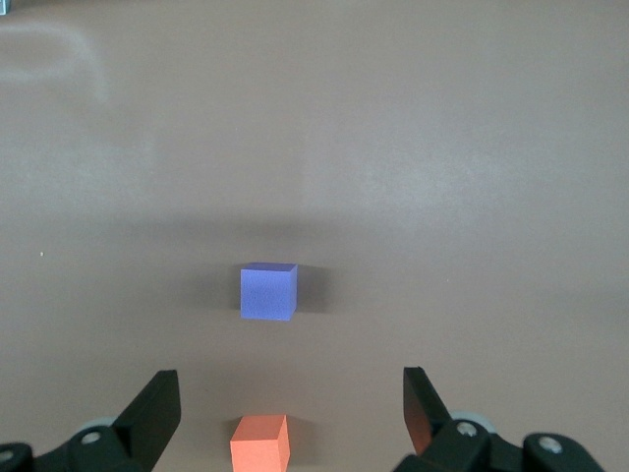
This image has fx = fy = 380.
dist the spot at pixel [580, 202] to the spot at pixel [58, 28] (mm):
713
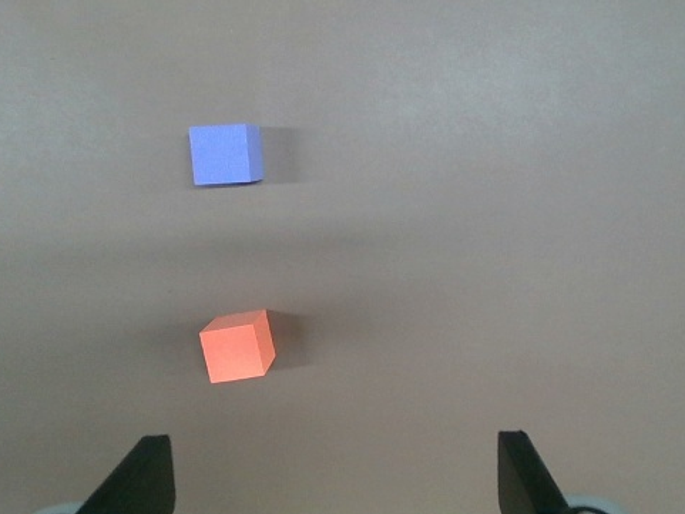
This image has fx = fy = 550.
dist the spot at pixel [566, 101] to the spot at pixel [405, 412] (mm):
407
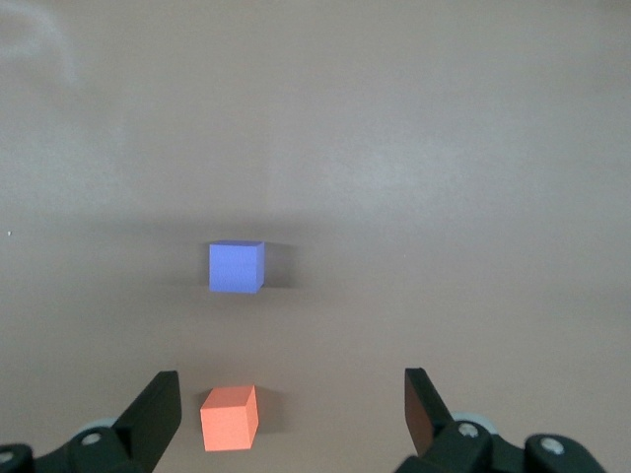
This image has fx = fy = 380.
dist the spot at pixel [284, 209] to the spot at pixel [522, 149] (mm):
333
